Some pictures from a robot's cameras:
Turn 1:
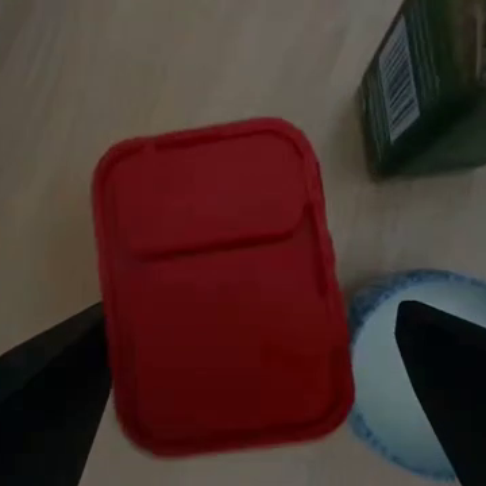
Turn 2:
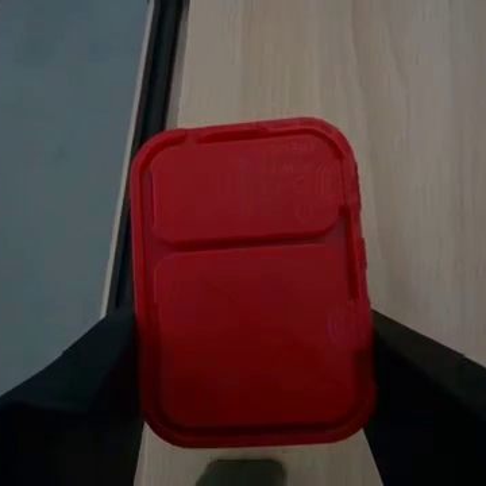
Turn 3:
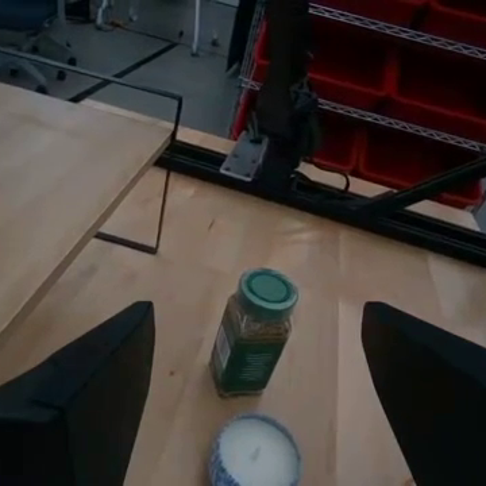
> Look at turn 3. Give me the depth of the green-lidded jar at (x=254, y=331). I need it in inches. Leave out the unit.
12.6
